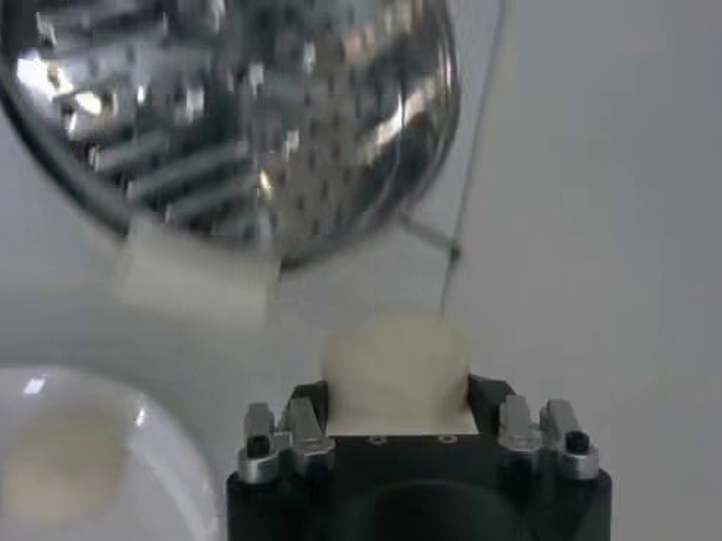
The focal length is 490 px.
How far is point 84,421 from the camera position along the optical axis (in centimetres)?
40.6

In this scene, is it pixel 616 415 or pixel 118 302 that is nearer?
pixel 118 302

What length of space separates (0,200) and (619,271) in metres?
0.707

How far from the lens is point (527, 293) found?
1.943ft

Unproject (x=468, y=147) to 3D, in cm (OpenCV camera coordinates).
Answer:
(14.4, -16.4, 64.5)

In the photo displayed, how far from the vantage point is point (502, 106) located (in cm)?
61.6

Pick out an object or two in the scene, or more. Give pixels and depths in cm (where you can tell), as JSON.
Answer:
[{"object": "bun", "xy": [397, 368]}, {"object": "flat white plate", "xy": [186, 472], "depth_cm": 43.5}]

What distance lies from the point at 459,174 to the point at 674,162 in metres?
0.361

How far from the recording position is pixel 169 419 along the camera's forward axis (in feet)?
1.421

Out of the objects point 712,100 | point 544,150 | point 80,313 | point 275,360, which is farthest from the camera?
point 712,100

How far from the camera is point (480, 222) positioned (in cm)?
59.1

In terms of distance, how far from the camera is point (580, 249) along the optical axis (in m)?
0.631

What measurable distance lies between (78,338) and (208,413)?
12.8 cm

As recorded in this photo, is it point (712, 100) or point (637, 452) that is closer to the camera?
point (637, 452)

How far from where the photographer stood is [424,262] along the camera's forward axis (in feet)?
1.934

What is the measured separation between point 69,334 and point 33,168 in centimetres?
14.3

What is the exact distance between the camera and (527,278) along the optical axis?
59.4 cm

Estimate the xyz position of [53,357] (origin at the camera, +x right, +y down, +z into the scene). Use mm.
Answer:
(-252, 72, 402)
